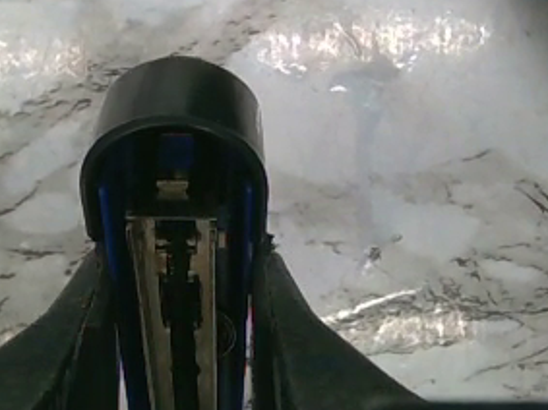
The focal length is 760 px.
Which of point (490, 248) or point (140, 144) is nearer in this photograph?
point (140, 144)

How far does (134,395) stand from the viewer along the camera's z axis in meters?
0.14

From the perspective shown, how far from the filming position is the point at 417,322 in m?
0.24

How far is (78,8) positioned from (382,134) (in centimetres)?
9.7

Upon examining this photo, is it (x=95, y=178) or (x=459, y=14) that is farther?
(x=459, y=14)

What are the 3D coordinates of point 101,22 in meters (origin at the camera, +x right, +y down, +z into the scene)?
(-0.050, -0.053, 0.215)

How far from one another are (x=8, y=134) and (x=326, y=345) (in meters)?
0.15

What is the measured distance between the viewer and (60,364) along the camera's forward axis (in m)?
0.09

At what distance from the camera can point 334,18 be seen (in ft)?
0.72

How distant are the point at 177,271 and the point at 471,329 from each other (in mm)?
136

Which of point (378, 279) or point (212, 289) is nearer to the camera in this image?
point (212, 289)

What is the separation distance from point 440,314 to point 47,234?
12.3 cm

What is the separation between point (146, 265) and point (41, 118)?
10.3 centimetres

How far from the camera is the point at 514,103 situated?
0.23 meters

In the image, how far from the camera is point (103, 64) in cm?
21.8

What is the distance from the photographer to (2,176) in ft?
0.73

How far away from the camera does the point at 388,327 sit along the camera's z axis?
241 mm

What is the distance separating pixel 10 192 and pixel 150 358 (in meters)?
0.10

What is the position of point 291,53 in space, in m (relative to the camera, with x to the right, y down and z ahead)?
(0.005, -0.045, 0.222)

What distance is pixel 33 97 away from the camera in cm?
21.8

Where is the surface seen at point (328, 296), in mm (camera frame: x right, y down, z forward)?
(16, 28, 237)
